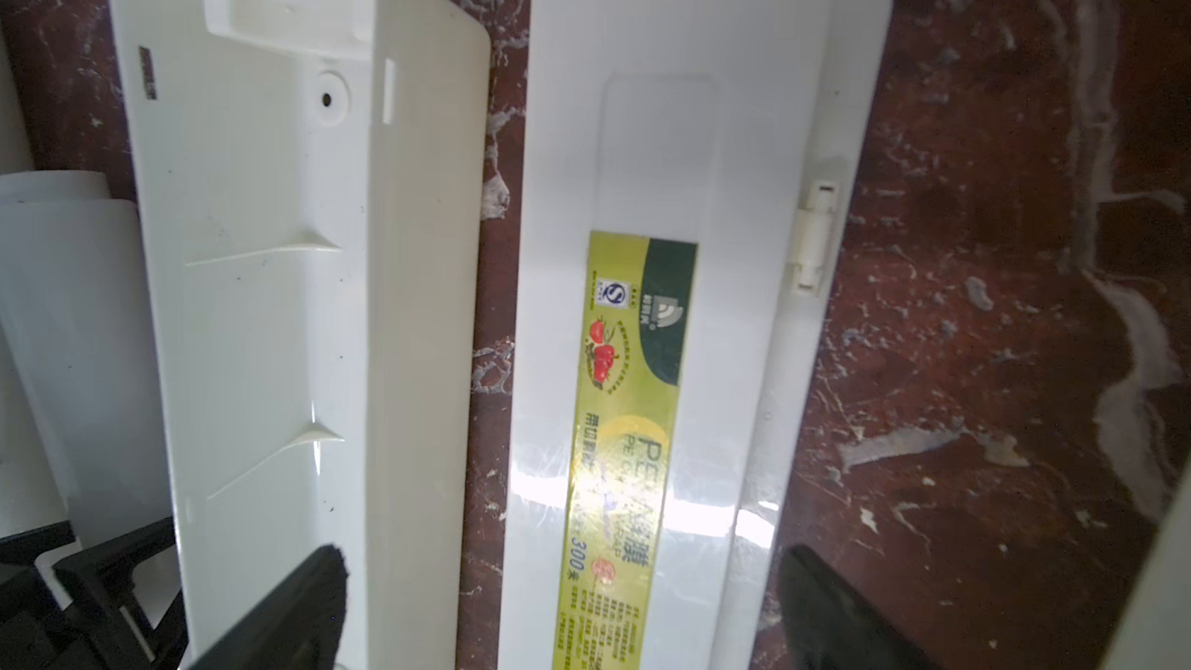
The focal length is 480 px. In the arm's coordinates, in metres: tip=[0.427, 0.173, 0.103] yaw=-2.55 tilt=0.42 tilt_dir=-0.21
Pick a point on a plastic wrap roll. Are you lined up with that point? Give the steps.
Plastic wrap roll: pixel (62, 258)
Going straight down, the gripper lands at: (617, 440)
Offset right in the image ≈ -0.235 m
Offset up in the image ≈ 0.046 m
Image right, in the arm's axes = (cos(yaw), sin(yaw)) = (cos(-2.55), sin(-2.55)) = (-0.830, -0.558)
Image up, in the arm's axes = (-sin(yaw), cos(yaw)) = (0.558, -0.830)
Move = offset right × image right + offset up × image up = -0.235 × (-0.830, -0.558) + 0.046 × (0.558, -0.830) = (0.221, 0.093) m
Target = tip + move = (0.427, 0.173) + (0.221, 0.093) = (0.648, 0.266) m
Length of the move = √(0.221² + 0.093²) = 0.240 m
Lined up (within 0.02 m)? 0.240 ≥ 0.02, so no
